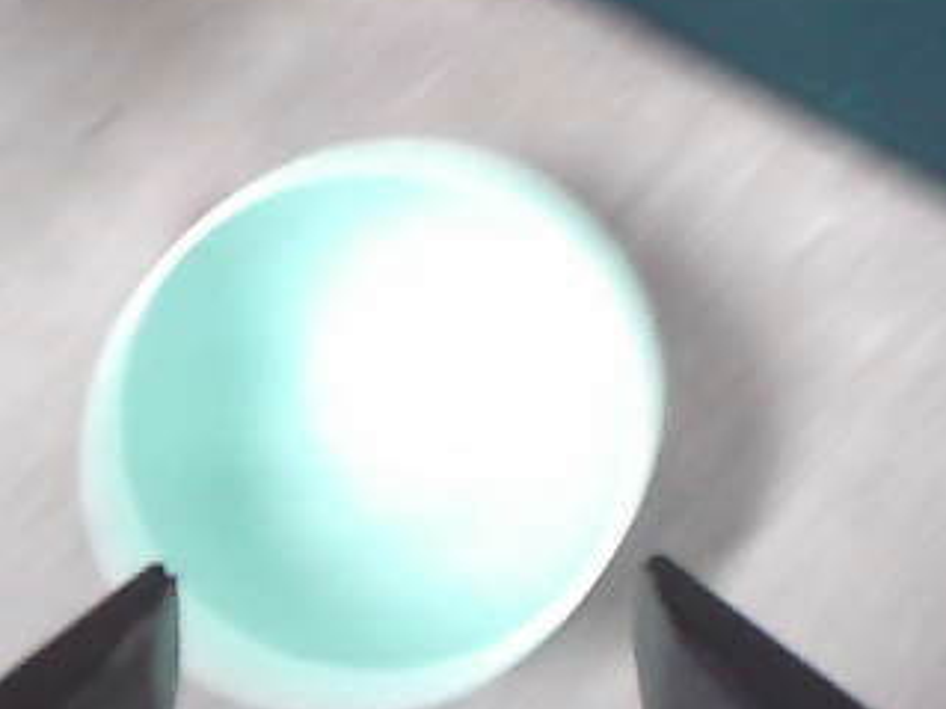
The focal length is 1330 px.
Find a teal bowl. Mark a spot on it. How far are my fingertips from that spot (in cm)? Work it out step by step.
Where the fingertips would meet: pixel (410, 605), depth ≈ 12.3 cm
Teal bowl: pixel (372, 404), depth ≈ 34.0 cm
Forward = object depth - fingertip depth = 34.0 - 12.3 = 21.7 cm
Right of the fingertips ≈ -0.8 cm
Down from the fingertips ≈ 0.1 cm
Total distance = √(forward² + right² + down²) = √(21.7² + (-0.8)² + 0.1²) = 21.7 cm
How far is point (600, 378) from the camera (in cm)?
31.4
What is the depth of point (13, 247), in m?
0.380
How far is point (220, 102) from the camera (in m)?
0.380
